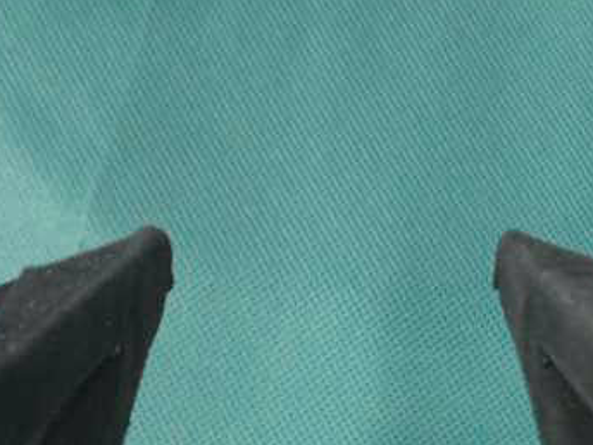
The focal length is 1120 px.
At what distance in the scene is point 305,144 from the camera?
0.777ft

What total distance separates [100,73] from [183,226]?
0.124 ft

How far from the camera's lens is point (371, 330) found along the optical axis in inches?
8.97

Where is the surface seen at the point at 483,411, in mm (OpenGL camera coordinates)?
(38, -38, -225)

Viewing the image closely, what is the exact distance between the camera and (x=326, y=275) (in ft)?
0.756

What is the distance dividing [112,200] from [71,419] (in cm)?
10.8

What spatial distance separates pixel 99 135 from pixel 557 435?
5.34 inches

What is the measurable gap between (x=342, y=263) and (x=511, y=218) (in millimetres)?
37

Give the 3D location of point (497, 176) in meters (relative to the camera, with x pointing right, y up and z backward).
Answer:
(0.043, 0.010, -0.236)

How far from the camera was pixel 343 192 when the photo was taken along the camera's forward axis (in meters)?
0.235

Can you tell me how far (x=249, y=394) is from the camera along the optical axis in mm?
224

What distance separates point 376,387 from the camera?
0.740 ft

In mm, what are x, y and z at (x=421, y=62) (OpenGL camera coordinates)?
(27, 35, -241)

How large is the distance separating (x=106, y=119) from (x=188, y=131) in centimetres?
1.7

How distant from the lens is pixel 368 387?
225 mm

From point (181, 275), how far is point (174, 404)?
0.085 ft

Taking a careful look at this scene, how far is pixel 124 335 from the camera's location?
0.134 meters

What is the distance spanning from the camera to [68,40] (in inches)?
9.46
